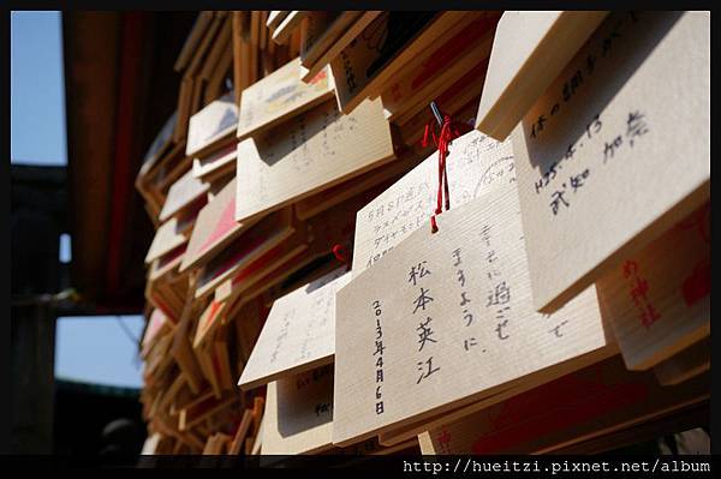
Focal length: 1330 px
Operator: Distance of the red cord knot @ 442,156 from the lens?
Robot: ~73.4 centimeters
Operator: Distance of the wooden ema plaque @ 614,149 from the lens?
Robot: ~54.6 centimeters
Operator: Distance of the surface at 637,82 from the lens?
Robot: ~54.2 centimeters
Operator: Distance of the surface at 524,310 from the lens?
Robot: ~60.9 centimeters
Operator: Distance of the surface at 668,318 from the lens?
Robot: ~53.6 centimeters
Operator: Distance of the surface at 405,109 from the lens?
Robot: ~84.4 centimeters
